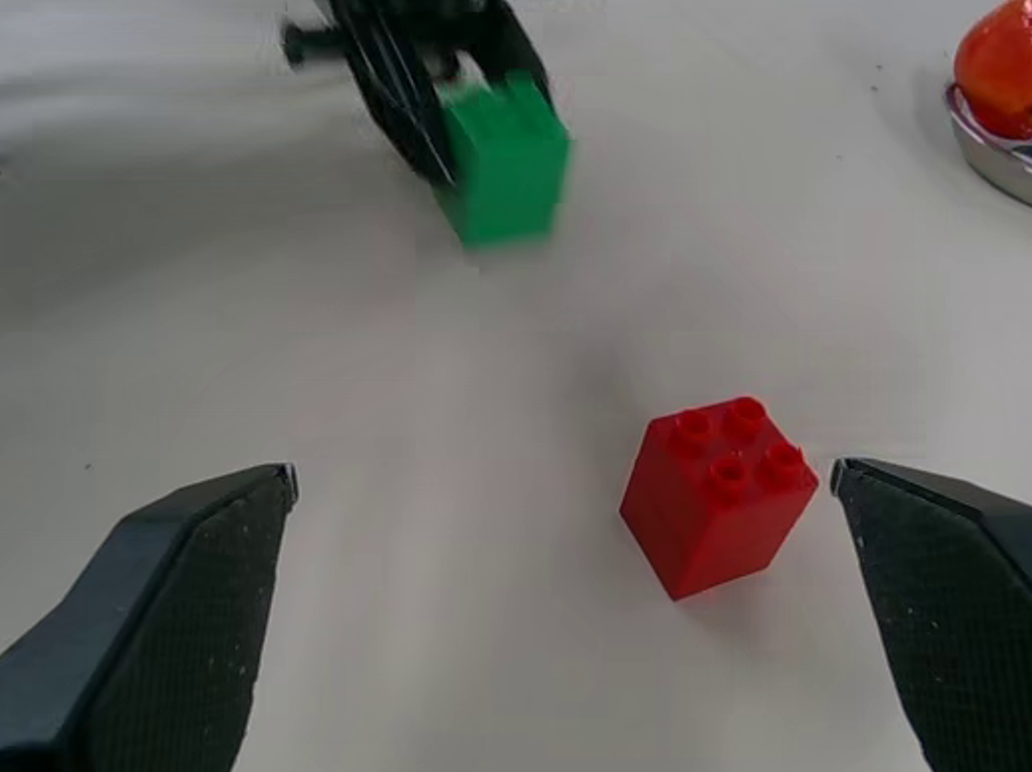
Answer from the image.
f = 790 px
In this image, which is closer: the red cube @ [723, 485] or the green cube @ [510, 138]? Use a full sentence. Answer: Between the red cube @ [723, 485] and the green cube @ [510, 138], the one more in the foreground is the red cube.
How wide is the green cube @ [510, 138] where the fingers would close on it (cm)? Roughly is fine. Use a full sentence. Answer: In reality, the green cube @ [510, 138] is 4 cm wide.
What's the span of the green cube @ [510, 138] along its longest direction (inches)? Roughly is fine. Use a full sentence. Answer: Physically, the green cube @ [510, 138] is about 2 in in length.
